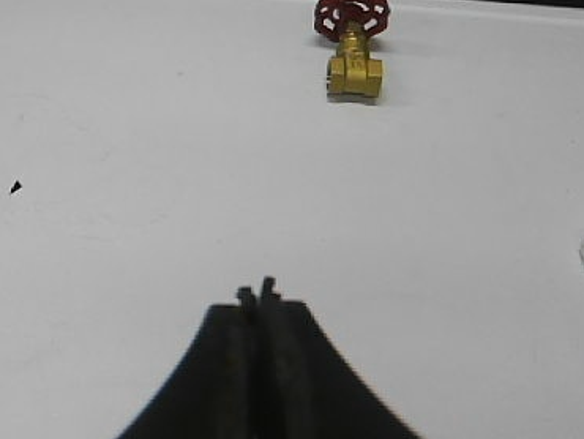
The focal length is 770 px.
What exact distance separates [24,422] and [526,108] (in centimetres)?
36.3

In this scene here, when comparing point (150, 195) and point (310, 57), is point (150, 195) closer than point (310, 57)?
Yes

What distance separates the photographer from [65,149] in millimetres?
450

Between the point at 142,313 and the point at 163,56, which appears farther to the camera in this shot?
the point at 163,56

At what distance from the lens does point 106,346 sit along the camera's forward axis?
0.369 meters

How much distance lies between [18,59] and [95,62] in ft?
0.164

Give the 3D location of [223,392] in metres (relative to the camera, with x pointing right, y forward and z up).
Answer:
(-0.008, 0.092, -0.020)

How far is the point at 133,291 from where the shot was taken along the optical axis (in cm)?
39.1

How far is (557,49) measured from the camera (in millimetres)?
565

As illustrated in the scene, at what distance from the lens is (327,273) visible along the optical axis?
1.354 feet

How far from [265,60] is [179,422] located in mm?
458

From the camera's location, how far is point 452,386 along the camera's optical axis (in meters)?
0.377

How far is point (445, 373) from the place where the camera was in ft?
1.251

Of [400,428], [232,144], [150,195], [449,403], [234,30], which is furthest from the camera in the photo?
[234,30]

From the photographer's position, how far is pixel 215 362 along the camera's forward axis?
0.102 m

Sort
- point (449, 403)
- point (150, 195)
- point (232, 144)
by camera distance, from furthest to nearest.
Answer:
point (232, 144), point (150, 195), point (449, 403)

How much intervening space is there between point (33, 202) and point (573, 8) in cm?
42.9

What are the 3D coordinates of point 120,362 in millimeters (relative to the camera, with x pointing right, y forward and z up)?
(-81, 365, -67)

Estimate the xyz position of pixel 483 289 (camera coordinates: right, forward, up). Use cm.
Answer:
(10.0, 41.6, -3.7)

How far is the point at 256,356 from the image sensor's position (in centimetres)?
11.1

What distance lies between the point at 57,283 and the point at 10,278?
2.4 centimetres

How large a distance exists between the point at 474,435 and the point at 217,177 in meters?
0.195

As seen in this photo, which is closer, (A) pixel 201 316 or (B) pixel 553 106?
(A) pixel 201 316
